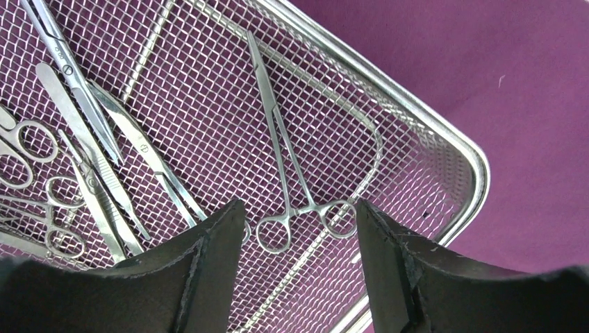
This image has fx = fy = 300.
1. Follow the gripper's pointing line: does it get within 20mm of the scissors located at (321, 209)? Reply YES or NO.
NO
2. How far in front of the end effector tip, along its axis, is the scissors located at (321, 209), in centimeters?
Something like 2.8cm.
